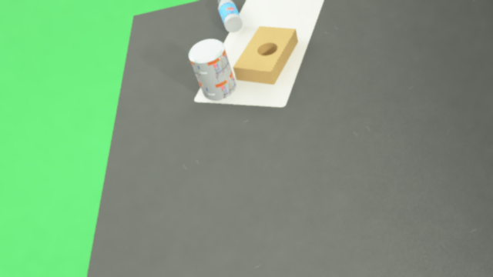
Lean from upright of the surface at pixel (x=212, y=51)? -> about 90 deg
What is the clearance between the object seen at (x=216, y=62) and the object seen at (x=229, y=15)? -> about 16 centimetres
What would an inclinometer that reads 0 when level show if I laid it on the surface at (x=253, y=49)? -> about 1 deg
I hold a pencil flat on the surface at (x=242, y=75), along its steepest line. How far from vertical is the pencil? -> about 0 deg
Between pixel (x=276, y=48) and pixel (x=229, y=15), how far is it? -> about 17 centimetres
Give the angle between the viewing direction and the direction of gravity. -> about 45 deg
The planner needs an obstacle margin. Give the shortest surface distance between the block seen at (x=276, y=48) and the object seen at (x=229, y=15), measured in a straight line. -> about 7 centimetres
